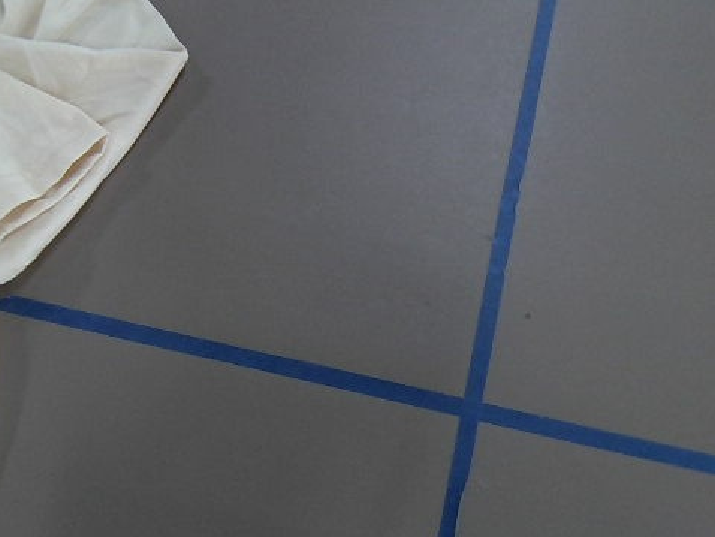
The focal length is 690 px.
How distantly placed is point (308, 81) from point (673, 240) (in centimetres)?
22.6

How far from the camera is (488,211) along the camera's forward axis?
0.395 m

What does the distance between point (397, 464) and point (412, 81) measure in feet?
0.717

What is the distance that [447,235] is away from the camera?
0.391m

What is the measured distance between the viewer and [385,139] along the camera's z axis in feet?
1.319

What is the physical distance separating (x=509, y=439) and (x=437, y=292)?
0.086m

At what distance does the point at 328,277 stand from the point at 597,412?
6.32 inches

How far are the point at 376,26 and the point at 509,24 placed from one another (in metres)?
0.080

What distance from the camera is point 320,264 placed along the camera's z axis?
383 mm

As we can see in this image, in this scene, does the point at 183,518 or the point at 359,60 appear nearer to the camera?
the point at 183,518

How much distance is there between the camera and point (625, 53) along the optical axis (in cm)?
42.3

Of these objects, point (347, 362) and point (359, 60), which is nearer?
point (347, 362)

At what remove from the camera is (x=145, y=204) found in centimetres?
38.6

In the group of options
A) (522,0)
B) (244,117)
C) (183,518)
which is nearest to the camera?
(183,518)

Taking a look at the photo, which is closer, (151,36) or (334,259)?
(334,259)

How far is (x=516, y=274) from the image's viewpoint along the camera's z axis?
388 millimetres

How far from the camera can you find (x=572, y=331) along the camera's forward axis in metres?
0.382

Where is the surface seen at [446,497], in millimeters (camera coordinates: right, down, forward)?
(46, 118, 358)

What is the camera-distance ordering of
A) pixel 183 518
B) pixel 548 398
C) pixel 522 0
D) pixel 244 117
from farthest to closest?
pixel 522 0 → pixel 244 117 → pixel 548 398 → pixel 183 518

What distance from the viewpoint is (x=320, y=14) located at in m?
0.419

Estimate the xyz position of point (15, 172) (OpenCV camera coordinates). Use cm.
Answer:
(-18.7, -5.3, 37.2)

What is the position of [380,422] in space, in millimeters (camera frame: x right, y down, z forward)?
(12, 81, 364)

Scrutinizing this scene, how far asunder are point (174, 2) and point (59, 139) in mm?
109
